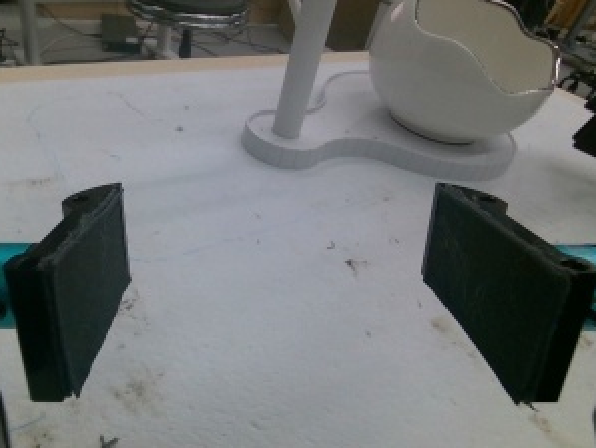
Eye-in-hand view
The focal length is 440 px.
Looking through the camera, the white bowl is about 0.284 metres away.
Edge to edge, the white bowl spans 0.125 metres.
